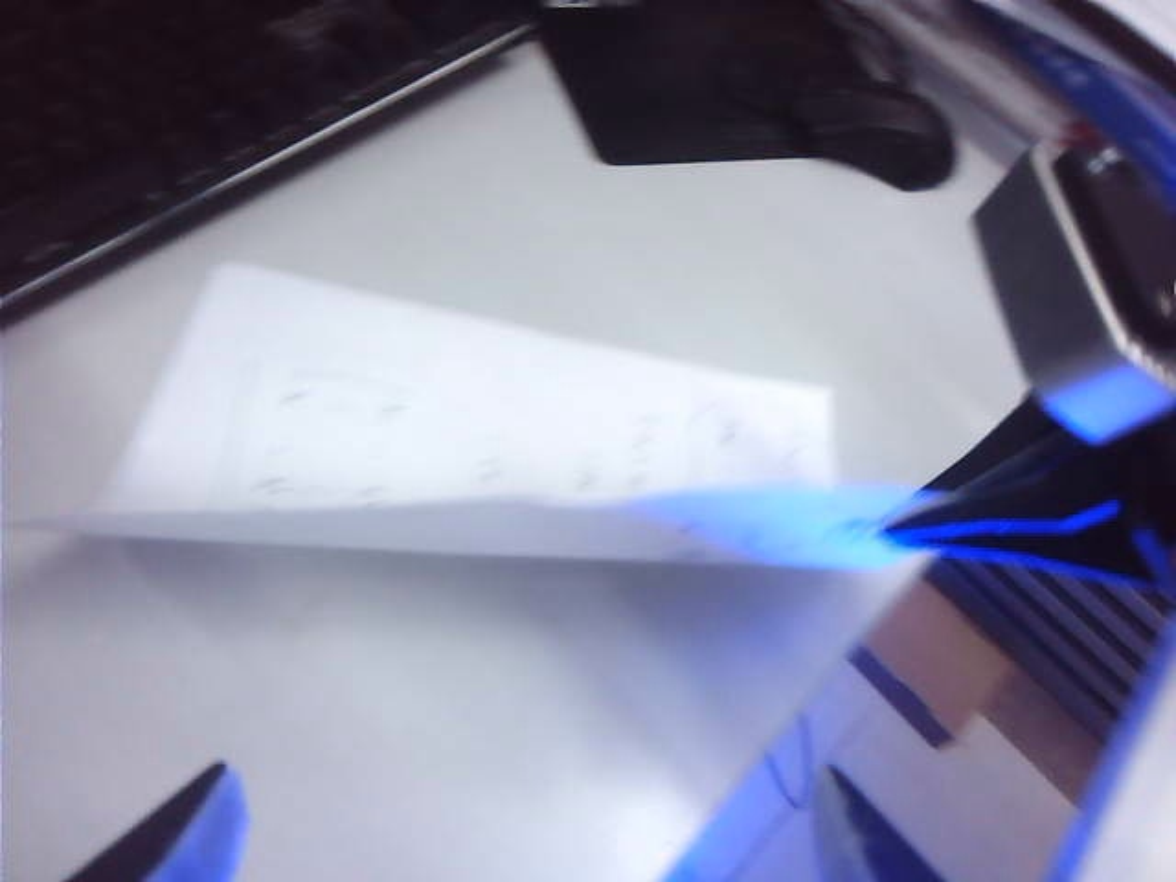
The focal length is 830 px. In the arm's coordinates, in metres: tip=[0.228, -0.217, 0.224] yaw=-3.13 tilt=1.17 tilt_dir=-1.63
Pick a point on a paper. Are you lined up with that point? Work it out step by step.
Paper: at (320, 414)
Going straight down, the gripper lands: below the image
Error right in the image ≈ -0.079 m
Error up in the image ≈ 0.192 m
Image right, in the arm's axes = (cos(yaw), sin(yaw)) = (cos(-3.13), sin(-3.13)) = (-1.000, -0.012)
Image up, in the arm's axes = (-sin(yaw), cos(yaw)) = (0.012, -1.000)
Move = error right * image right + error up * image up = -0.079 * (-1.000, -0.012) + 0.192 * (0.012, -1.000) = (0.081, -0.191) m
New position = tip + move = (0.228, -0.217) + (0.081, -0.191) = (0.309, -0.408) m
Length of the move = sqrt(0.081^2 + (-0.191)^2) = 0.207 m
Lined up (within 0.02 m)? 0.207 >= 0.02, so no
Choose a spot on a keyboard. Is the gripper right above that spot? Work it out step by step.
Keyboard: at (144, 105)
Going straight down, the gripper lands: below the image
Error right in the image ≈ -0.172 m
Error up in the image ≈ 0.305 m
Image right, in the arm's axes = (cos(yaw), sin(yaw)) = (cos(-3.13), sin(-3.13)) = (-1.000, -0.012)
Image up, in the arm's axes = (-sin(yaw), cos(yaw)) = (0.012, -1.000)
Move = error right * image right + error up * image up = -0.172 * (-1.000, -0.012) + 0.305 * (0.012, -1.000) = (0.176, -0.303) m
New position = tip + move = (0.228, -0.217) + (0.176, -0.303) = (0.404, -0.520) m
Length of the move = sqrt(0.176^2 + (-0.303)^2) = 0.350 m
Lined up (within 0.02 m)? 0.350 >= 0.02, so no
